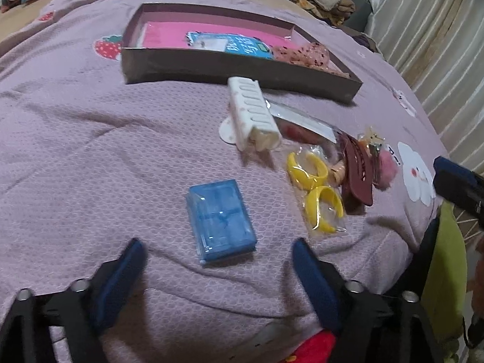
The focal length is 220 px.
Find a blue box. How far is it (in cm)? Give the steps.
Pixel: (220, 222)
Endpoints: (211, 182), (230, 256)
Apparent size = √((230 - 211)² + (256 - 182)²) = 76 px
Physical size ≈ 4.2 cm
Depth = focal length × physical size / apparent size = 220 × 4.2 / 76 = 12.2 cm
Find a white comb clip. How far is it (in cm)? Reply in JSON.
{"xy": [252, 112], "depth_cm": 15.0}
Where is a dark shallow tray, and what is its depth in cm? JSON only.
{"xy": [238, 66], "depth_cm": 19.0}
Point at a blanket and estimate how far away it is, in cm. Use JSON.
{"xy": [74, 144], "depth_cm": 14.0}
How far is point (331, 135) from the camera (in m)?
0.183
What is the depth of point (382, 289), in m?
0.179
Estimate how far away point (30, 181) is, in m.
0.119
